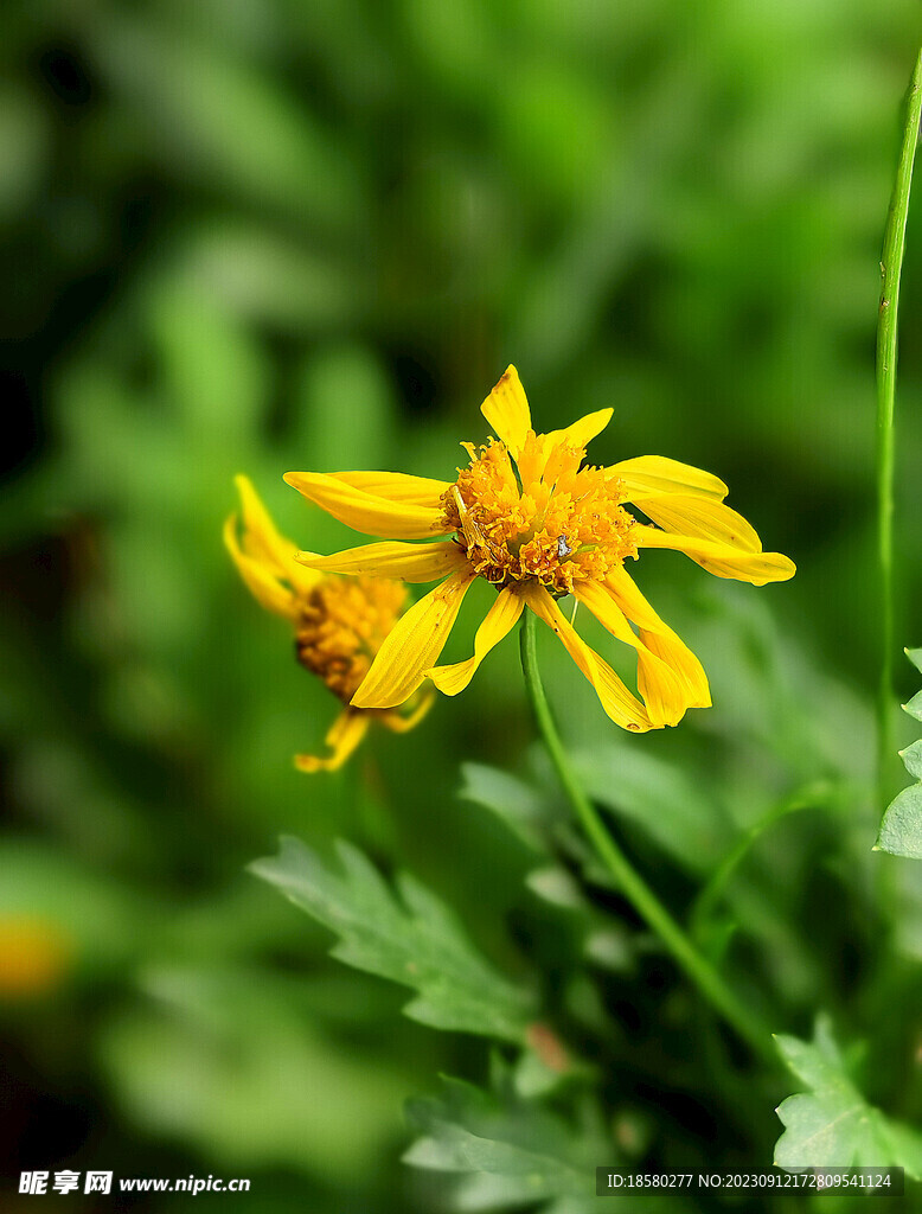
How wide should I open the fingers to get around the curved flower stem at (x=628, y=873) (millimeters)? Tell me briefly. 2 mm wide.
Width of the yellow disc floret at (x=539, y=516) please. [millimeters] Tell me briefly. 18 mm
